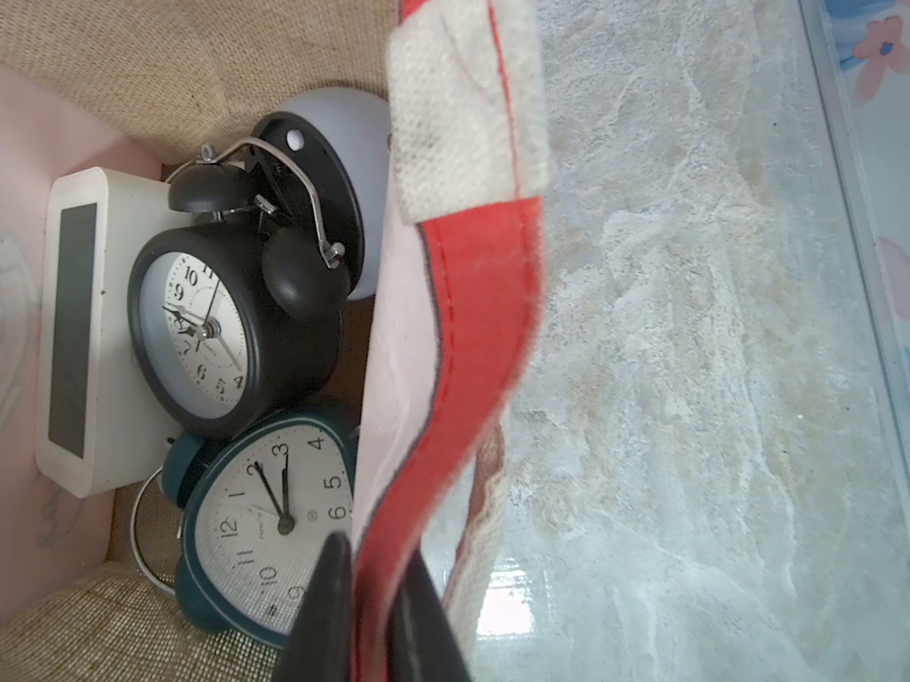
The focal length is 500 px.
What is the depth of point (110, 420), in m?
0.234
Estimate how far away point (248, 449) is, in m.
0.219
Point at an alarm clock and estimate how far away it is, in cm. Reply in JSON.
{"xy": [259, 490], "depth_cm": 21.7}
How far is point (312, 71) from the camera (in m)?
0.214
